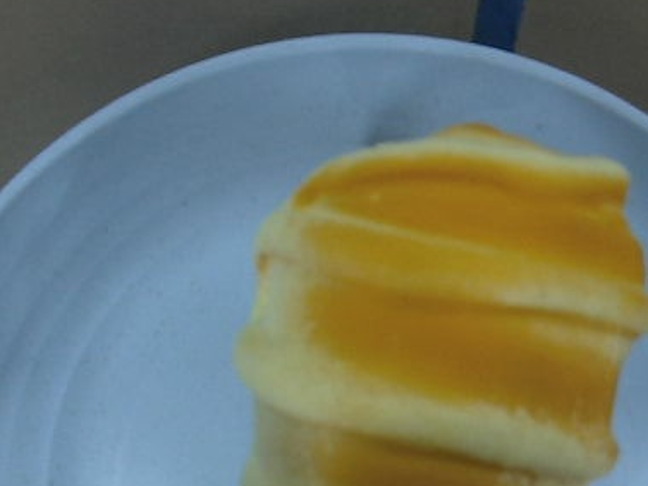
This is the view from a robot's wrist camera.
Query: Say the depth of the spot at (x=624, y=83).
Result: About 0.181 metres.
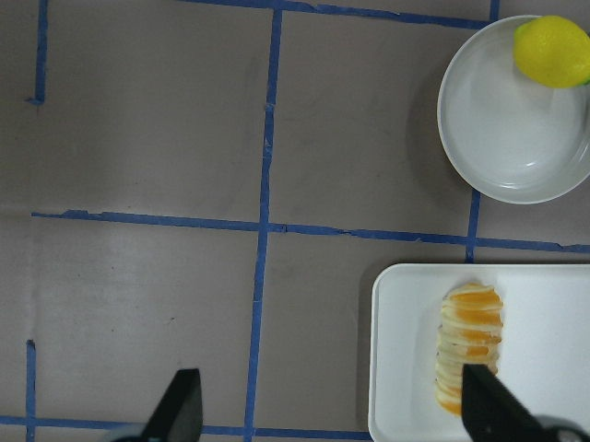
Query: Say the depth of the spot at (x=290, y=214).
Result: About 0.477 metres.
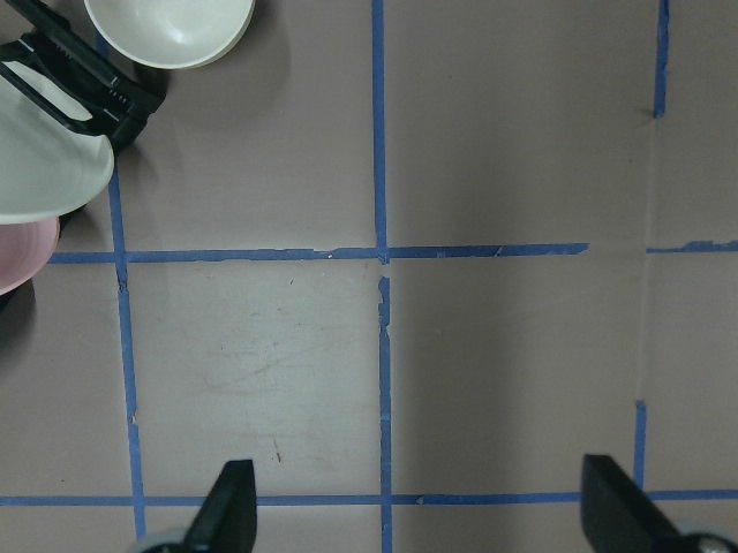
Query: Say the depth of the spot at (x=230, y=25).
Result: About 0.450 metres.
